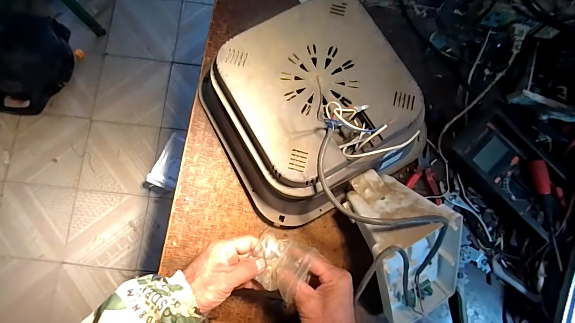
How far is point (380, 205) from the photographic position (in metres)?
0.42

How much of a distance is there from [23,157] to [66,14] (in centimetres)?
61.8

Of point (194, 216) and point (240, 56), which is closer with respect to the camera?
point (240, 56)

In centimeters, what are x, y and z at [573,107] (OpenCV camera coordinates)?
(50.3, -9.4, 52.4)

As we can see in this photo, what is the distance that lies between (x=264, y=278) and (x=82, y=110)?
1217 millimetres

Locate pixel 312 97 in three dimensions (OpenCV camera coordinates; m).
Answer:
(0.034, -0.086, 0.408)

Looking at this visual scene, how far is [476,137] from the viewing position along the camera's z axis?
0.50 meters

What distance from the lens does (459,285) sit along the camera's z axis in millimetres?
519

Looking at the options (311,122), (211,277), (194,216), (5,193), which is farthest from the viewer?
(5,193)

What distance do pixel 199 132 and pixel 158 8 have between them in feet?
3.61

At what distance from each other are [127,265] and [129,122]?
56.4cm

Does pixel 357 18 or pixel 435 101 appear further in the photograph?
pixel 435 101

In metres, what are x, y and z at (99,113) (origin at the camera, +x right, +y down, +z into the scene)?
(-0.758, -0.196, 1.261)

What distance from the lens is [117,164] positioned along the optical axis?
126.7 centimetres

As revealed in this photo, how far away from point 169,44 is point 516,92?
127.5 centimetres

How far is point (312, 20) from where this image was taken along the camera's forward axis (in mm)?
425

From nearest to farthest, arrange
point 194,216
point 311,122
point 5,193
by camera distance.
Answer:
point 311,122 < point 194,216 < point 5,193

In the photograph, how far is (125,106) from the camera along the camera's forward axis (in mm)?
1284

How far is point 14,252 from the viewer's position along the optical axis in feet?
3.96

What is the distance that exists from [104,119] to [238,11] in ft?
3.20

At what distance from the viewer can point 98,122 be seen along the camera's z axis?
1.26 m

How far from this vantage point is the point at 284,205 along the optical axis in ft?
1.62

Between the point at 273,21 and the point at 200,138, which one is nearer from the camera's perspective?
the point at 273,21
